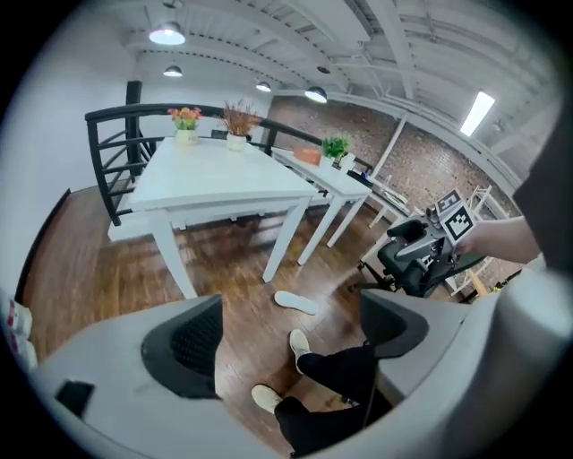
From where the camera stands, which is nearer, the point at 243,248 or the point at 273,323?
the point at 273,323

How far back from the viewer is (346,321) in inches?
37.76

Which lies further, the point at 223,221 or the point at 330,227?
the point at 330,227

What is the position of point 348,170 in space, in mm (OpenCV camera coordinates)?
(839, -802, 1729)

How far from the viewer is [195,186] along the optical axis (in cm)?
31.1

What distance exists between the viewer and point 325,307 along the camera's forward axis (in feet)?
3.348

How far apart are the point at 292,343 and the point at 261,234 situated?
103.3 centimetres

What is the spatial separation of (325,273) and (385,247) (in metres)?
0.636

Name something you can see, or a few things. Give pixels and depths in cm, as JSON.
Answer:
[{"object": "slipper", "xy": [295, 303], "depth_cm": 95.7}]

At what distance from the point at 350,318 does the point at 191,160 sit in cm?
149.8

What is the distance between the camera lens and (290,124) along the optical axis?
5.454 meters

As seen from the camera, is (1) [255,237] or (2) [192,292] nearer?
(2) [192,292]

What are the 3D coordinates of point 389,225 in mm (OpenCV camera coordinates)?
(2877, -75, 3345)

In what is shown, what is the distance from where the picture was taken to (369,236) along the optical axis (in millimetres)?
2321

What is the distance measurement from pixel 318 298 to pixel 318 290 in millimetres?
70

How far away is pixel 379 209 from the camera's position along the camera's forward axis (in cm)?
353.5

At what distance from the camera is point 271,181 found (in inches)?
18.87

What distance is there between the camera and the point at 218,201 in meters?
0.337
